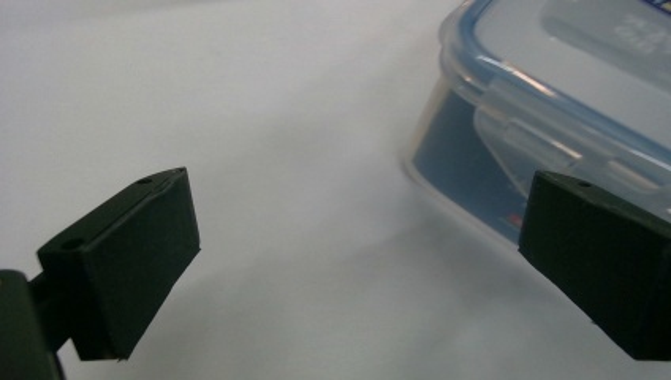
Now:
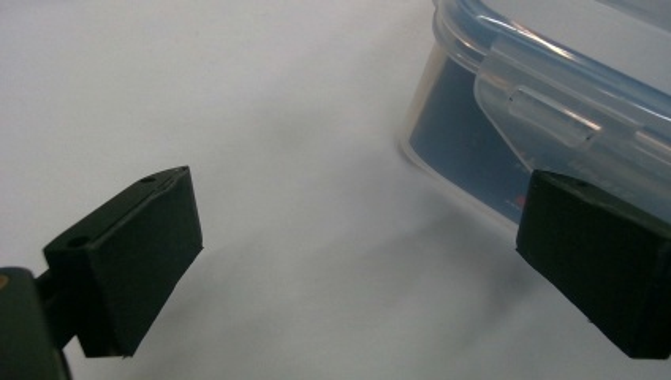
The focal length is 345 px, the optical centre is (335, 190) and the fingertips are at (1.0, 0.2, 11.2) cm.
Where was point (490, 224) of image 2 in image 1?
[484, 239]
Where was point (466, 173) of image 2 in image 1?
[463, 190]
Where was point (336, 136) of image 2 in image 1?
[344, 152]
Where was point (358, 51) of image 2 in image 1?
[367, 76]
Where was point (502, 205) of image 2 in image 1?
[496, 221]
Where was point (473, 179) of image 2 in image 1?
[470, 196]
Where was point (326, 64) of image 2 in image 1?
[337, 86]
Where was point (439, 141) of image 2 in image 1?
[440, 161]
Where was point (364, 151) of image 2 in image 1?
[370, 167]
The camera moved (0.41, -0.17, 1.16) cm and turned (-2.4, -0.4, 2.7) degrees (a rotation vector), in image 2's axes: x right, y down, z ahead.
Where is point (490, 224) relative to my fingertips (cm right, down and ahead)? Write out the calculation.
Same point in image 1: (484, 239)
Lens distortion: small
With the camera's turn undone = (484, 239) rotated by (2.4, 0.4, -2.7) degrees = (488, 217)
Shift in y = 217 - 224 = -7 px, too small to triangulate
Depth by eye ~ 12.8 cm
Right of the camera = (x - centre x) * depth / focal length = (490 - 335) * 12.8 / 345 = 5.8 cm
Down from the camera = (y - centre y) * depth / focal length = (224 - 190) * 12.8 / 345 = 1.3 cm
Offset = (right, down, depth) - fingertips = (5.8, 1.3, 12.8) - (1.0, 0.2, 11.2) = (4.8, 1.1, 1.6) cm
Between the fingers? maybe
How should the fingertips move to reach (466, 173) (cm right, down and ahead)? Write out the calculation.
Same point in image 1: (463, 190)
Lens distortion: small
With the camera's turn undone = (463, 190) rotated by (2.4, 0.4, -2.7) degrees = (465, 169)
Shift in y = 169 - 173 = -4 px, too small to triangulate
Depth by eye ~ 12.2 cm
Right of the camera = (x - centre x) * depth / focal length = (466 - 335) * 12.2 / 345 = 4.6 cm
Down from the camera = (y - centre y) * depth / focal length = (173 - 190) * 12.2 / 345 = -0.6 cm
Offset = (right, down, depth) - fingertips = (4.6, -0.6, 12.2) - (1.0, 0.2, 11.2) = (3.6, -0.8, 1.0) cm
Between the fingers? maybe
